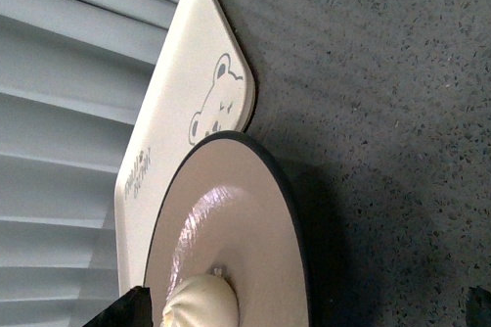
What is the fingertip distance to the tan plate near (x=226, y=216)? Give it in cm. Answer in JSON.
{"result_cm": 16.2}
